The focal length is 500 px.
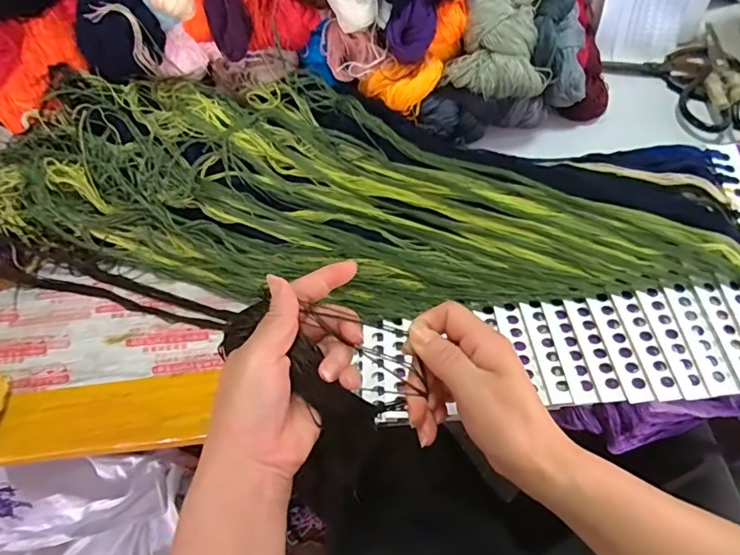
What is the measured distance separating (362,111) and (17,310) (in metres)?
0.419

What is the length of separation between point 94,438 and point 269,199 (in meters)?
0.278

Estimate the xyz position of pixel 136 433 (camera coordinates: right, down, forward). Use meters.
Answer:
(-0.213, 0.144, 0.479)

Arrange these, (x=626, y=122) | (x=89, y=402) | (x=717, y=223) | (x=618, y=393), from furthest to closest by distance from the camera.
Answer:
(x=626, y=122)
(x=89, y=402)
(x=717, y=223)
(x=618, y=393)

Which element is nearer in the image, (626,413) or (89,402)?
(626,413)

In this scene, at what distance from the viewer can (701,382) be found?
1.251 ft

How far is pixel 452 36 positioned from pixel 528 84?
0.099 meters

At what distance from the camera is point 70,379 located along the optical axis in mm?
507

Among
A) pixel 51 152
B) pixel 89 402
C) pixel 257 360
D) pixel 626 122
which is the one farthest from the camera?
pixel 626 122

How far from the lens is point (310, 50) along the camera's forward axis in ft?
1.893

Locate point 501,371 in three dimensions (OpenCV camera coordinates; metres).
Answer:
(0.078, 0.056, 0.295)

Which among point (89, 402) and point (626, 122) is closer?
point (89, 402)

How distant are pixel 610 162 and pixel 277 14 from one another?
0.372m

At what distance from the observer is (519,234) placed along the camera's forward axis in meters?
0.467

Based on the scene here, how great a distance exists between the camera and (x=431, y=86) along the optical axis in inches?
22.13

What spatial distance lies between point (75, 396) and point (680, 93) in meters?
0.783

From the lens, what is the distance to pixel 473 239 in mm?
481

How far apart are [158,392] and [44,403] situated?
10.4 cm

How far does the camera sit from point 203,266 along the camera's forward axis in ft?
1.787

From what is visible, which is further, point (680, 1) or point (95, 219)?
point (680, 1)

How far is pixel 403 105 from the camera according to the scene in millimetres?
556

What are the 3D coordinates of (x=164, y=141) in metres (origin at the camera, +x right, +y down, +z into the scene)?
(-0.211, -0.140, 0.538)

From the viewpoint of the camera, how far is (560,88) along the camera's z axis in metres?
0.579
